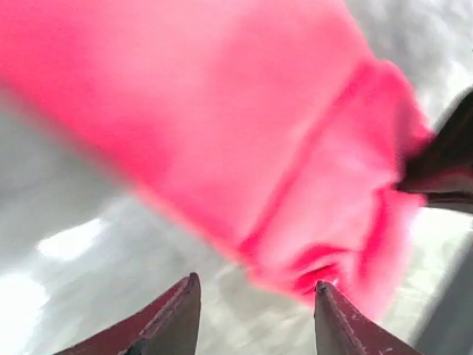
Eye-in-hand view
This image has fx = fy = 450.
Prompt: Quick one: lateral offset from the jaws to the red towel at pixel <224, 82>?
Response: 2.0 cm to the left

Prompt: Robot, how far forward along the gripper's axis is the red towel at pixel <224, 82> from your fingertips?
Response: 11.5 cm

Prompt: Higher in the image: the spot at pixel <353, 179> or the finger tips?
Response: the spot at pixel <353, 179>

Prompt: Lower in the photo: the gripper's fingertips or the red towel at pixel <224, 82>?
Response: the gripper's fingertips

